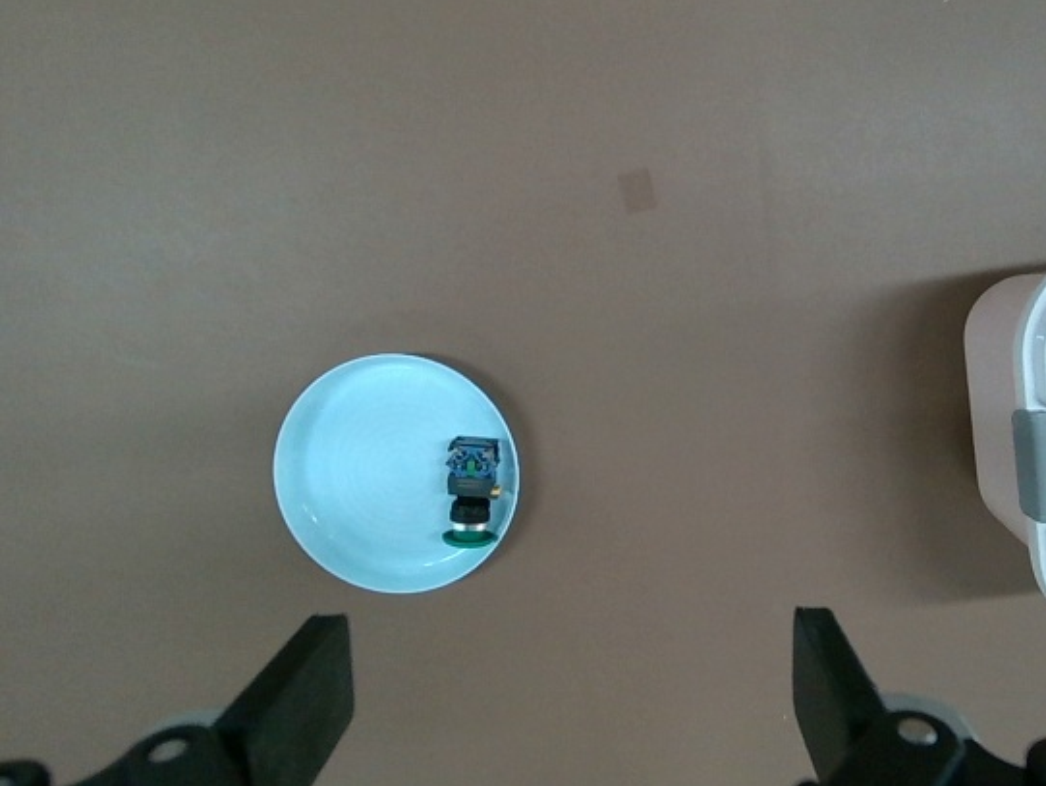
The estimated width of the light blue plate is 184mm.
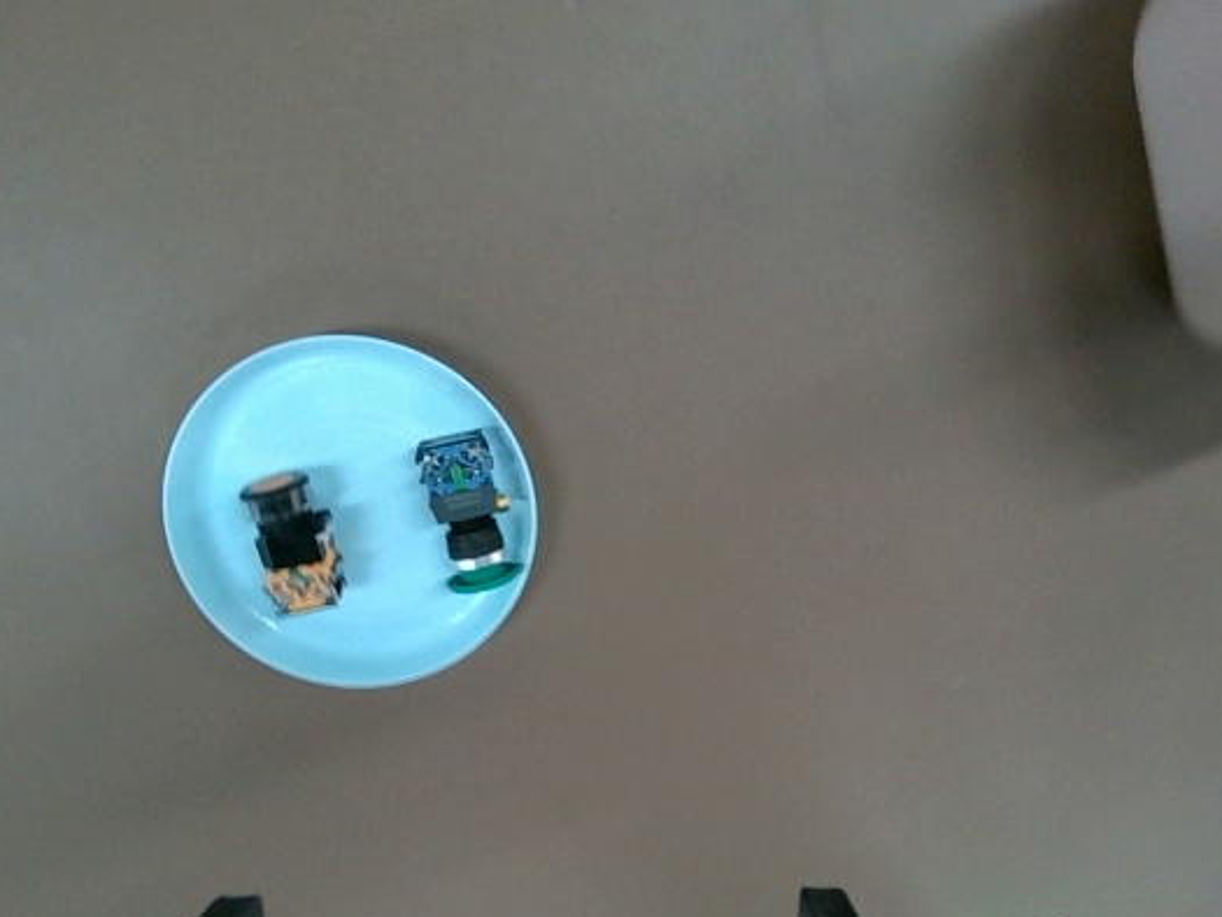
The estimated width of the plate is 186mm.
